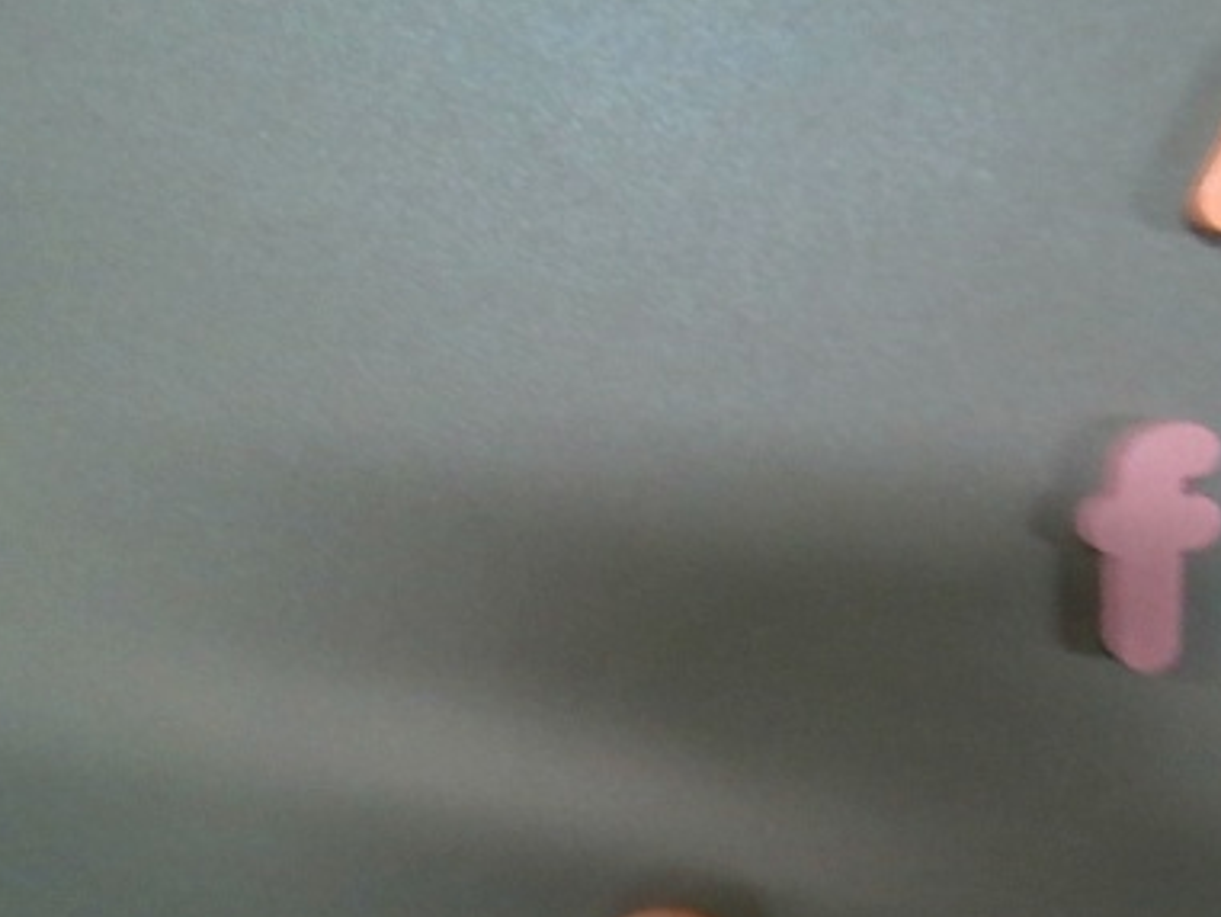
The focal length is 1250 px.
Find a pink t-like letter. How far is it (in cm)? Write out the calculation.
Location: (1142, 521)
Endpoints: (1150, 424), (1150, 671)
Size in the image = 671 - 424 = 247 px
Actual size ≈ 3.3 cm
Distance = focal length × actual size / size in the image = 1250 × 3.3 / 247 = 16.7 cm
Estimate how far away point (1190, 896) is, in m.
0.182
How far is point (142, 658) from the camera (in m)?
0.173
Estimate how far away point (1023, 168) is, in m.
0.158
